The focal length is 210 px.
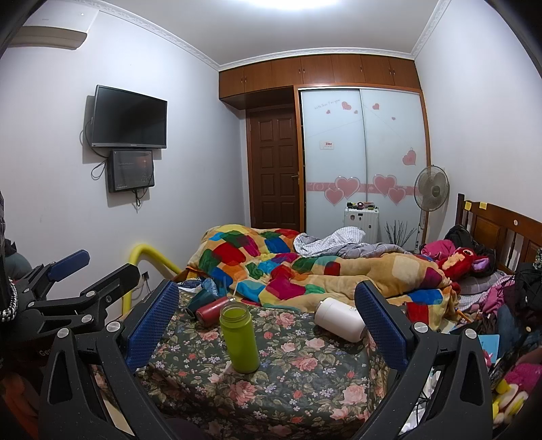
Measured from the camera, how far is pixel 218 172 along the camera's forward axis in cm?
254.9

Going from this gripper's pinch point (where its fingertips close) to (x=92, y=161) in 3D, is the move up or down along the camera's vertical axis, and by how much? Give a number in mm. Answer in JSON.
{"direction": "up", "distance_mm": 446}

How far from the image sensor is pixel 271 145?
2.980 metres

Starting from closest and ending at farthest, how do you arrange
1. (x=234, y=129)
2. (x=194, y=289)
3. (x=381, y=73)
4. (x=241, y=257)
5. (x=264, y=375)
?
(x=264, y=375) < (x=194, y=289) < (x=241, y=257) < (x=381, y=73) < (x=234, y=129)

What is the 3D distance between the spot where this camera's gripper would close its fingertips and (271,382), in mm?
382

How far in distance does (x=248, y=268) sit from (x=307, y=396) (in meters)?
0.781

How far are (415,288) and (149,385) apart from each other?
1.006m

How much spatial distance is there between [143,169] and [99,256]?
71.5 cm

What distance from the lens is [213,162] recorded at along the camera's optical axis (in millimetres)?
2416

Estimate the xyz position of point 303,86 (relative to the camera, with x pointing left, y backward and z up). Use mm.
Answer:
(-452, -2018, 1596)

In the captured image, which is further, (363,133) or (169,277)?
(363,133)

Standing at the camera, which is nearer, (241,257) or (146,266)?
(241,257)

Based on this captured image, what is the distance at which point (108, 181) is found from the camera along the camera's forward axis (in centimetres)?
112.2

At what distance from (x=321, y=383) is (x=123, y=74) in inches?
79.74

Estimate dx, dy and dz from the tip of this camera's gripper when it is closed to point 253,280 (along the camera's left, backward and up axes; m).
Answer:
(0.053, -0.861, -0.236)

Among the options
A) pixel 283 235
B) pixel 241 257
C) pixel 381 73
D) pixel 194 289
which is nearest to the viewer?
pixel 194 289

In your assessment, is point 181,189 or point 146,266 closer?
point 146,266

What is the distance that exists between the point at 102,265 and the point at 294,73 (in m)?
2.688

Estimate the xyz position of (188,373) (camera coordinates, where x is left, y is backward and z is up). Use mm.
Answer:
(179, -375, -352)

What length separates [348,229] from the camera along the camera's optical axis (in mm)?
1299

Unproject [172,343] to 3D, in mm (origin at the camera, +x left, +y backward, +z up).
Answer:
(255, -475, -332)

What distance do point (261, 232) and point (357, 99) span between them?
73.12 inches

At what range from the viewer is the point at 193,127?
78.68 inches

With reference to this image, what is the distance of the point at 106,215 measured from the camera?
113.5cm

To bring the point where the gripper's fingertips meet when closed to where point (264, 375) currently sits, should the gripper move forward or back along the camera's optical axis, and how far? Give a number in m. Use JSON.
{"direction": "forward", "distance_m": 0.248}

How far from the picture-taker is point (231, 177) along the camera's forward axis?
289.6 centimetres

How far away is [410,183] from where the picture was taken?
1898mm
